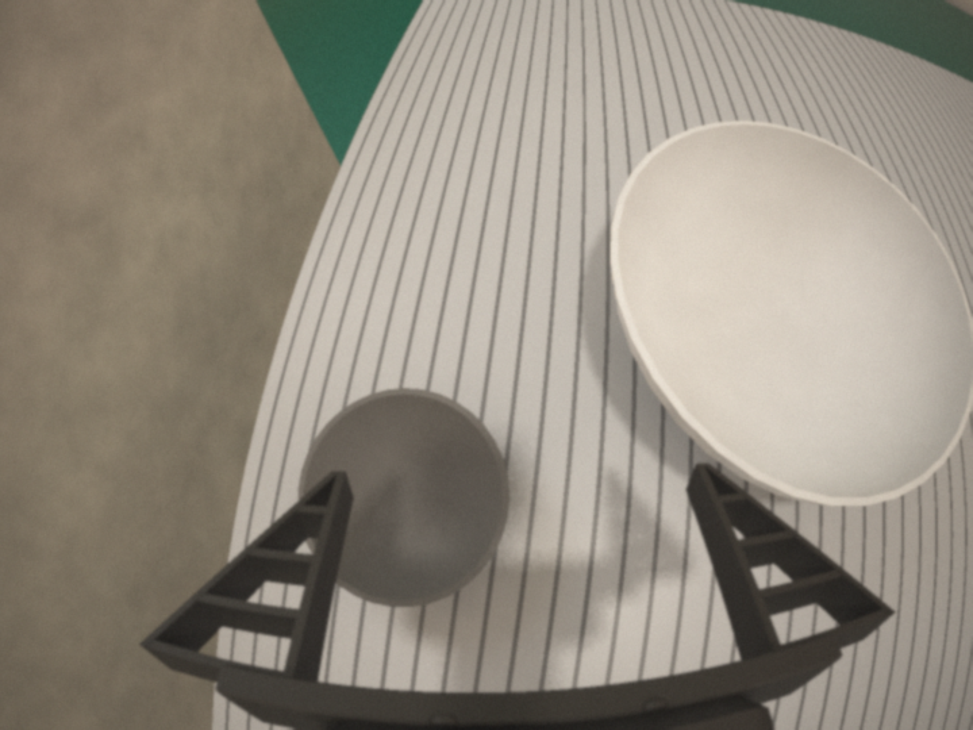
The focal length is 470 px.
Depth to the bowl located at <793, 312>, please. Approx. 22.1 cm
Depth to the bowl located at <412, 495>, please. Approx. 21.4 cm
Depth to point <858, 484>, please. Approx. 15.2 cm
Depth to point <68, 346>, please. Approx. 28.8 cm
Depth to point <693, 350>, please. Approx. 22.0 cm
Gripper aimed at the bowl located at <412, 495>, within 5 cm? No
